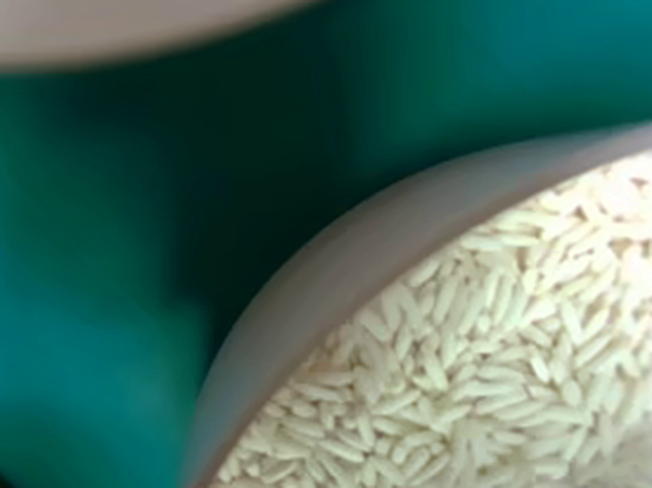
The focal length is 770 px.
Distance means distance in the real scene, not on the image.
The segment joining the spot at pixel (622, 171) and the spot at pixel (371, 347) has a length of 0.04 m.
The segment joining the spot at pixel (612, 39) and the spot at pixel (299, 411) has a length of 0.06 m.
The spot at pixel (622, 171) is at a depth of 0.11 m.
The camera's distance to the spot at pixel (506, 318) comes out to 0.11 m.
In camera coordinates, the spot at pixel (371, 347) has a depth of 0.11 m.
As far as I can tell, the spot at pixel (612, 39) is 0.11 m from the camera.
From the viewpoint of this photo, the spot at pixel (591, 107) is 0.11 m away.
